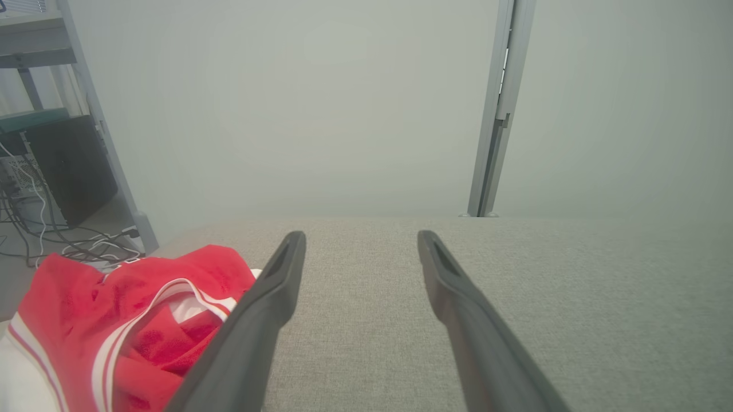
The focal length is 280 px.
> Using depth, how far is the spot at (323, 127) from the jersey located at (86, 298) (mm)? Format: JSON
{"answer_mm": 550}
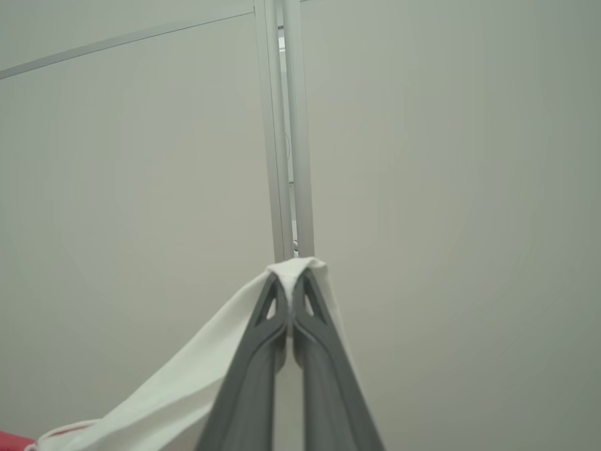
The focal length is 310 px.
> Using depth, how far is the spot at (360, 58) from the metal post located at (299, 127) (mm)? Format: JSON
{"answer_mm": 136}
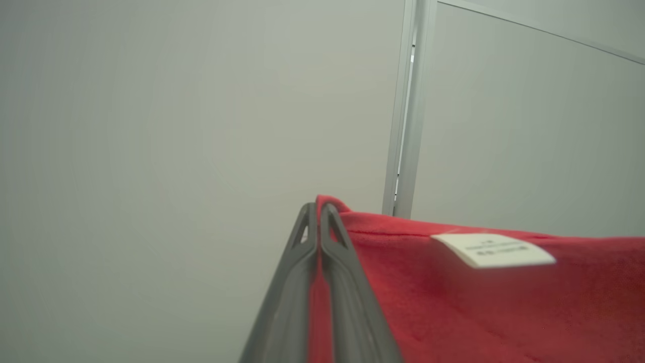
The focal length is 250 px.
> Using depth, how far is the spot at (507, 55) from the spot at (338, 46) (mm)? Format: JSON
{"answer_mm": 417}
